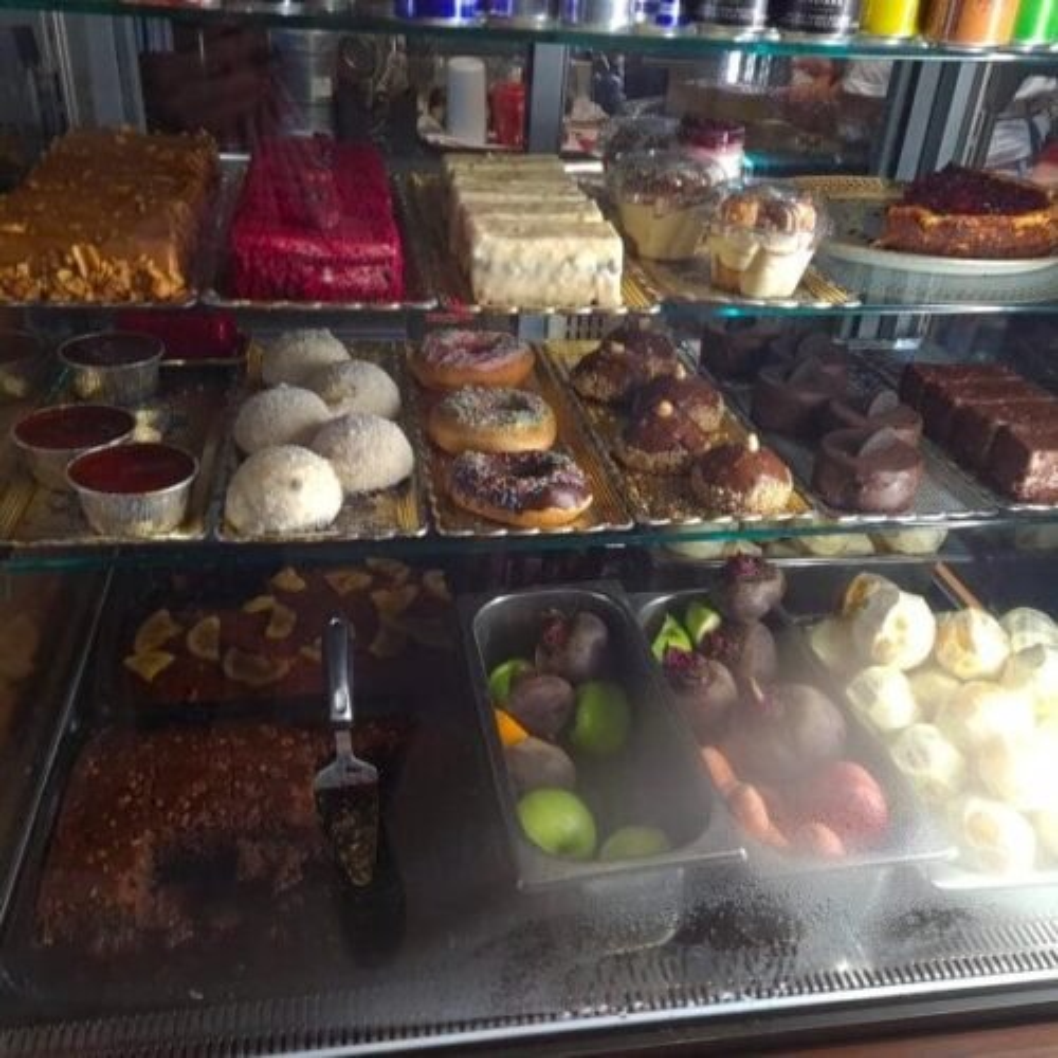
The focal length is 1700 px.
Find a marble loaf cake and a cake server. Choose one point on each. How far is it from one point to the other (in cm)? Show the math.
Marble loaf cake: pixel (532, 235), depth: about 117.1 cm
Cake server: pixel (345, 771), depth: about 128.2 cm
Difference across the image: about 40.9 cm
Depth difference = 128.2 - 117.1 = 11.1 cm
Total distance = sqrt(difference across the image^2 + depth difference^2) = sqrt(40.9^2 + 11.1^2) = 42.4 cm
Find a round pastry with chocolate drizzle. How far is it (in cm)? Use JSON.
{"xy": [521, 487], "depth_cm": 120.1}
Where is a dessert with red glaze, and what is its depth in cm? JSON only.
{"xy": [316, 225], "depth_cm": 117.1}
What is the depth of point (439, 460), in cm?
128.0
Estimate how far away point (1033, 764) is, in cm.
135.0
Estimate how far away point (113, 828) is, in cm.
125.5
